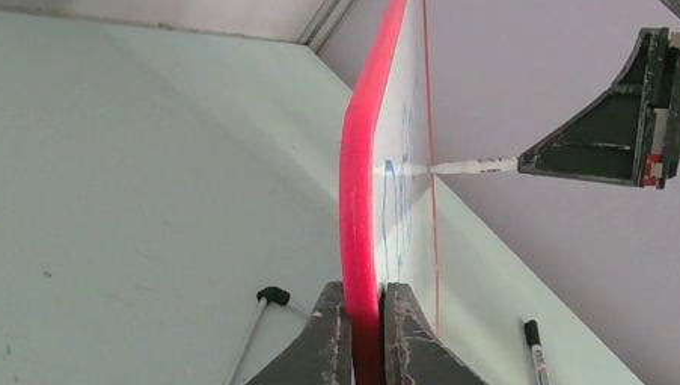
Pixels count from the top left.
Operator: Estimate how far from the lens the spot at column 76, row 340 is. Answer in centimetres. Number only.
Robot: 35.7
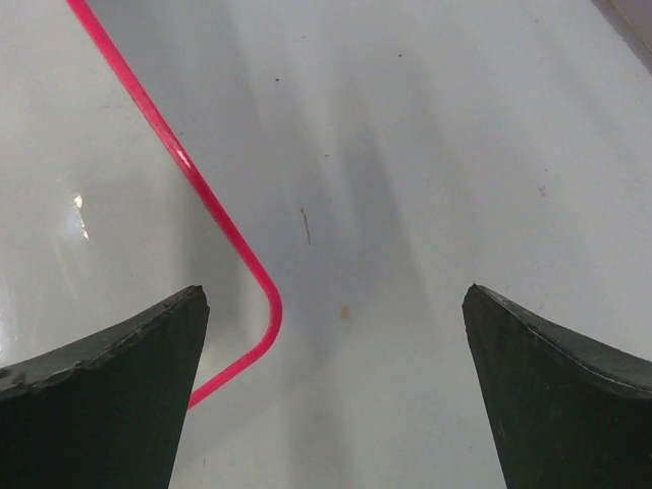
Operator: Estimate how far from the lens the spot at column 427, row 290 is. Answer in centimetres. Number only.
Robot: 23.1
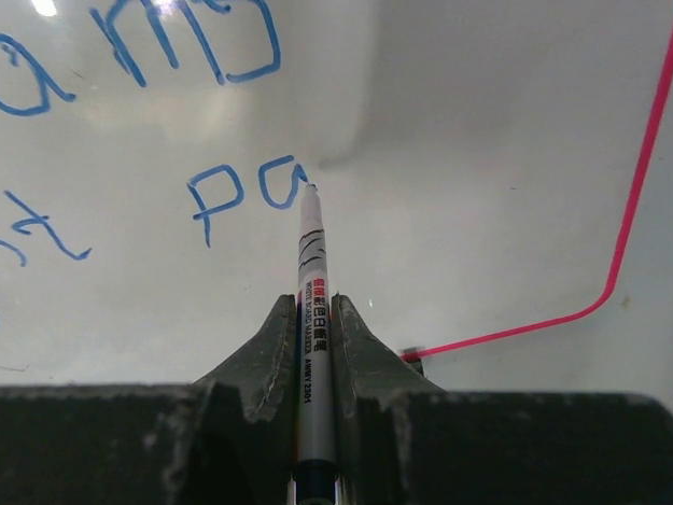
Operator: Estimate how far from the lens the spot at column 309, row 428 is. Answer in centimetres. Number only.
Robot: 9.4
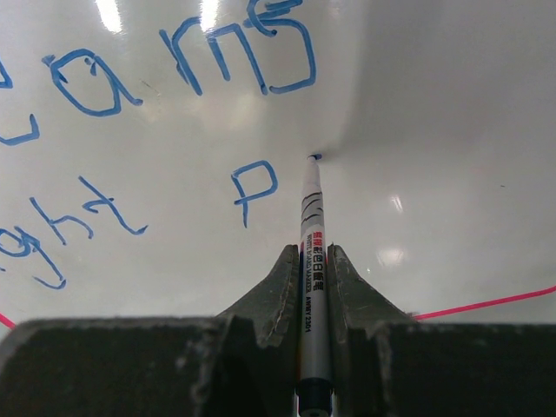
Operator: Estimate how far from the lens the spot at column 244, row 103 is. Answer in centimetres. Number only.
Robot: 18.0
